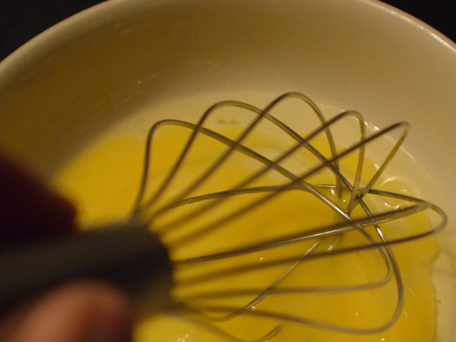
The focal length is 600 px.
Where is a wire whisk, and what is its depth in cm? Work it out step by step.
Location: (257, 196)
Edges: (131, 218), (443, 212)
Size in pixels = √((443 − 131)² + (218 − 212)²) = 312 px
Physical size ≈ 8.5 cm
Depth = focal length × physical size / size in pixels = 600 × 8.5 / 312 = 16.3 cm
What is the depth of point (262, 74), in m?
0.19
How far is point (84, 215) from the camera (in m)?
0.17
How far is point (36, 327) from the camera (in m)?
0.10
